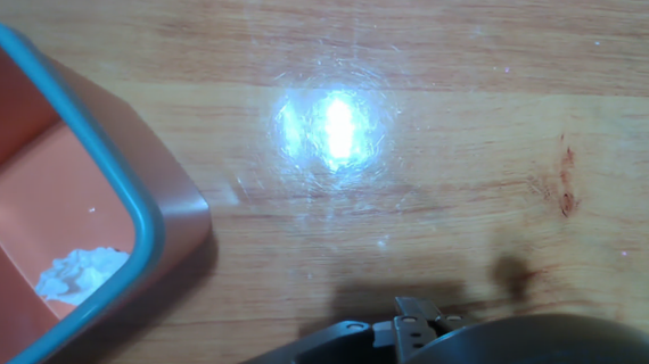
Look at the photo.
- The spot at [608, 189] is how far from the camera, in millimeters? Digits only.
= 386
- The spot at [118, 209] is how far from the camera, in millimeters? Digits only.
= 391
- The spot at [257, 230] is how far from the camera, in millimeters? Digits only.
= 393
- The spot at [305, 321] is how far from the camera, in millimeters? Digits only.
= 390
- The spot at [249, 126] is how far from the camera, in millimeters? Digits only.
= 396
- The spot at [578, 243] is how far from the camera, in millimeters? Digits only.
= 386
